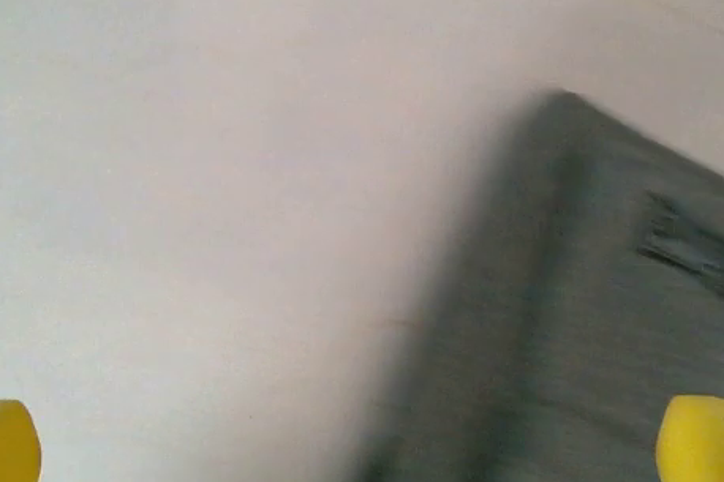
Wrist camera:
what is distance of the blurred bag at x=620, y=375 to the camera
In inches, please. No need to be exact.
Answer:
Roughly 10 inches
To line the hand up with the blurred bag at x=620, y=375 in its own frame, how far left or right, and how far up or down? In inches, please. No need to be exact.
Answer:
Right 4 inches, then down 4 inches
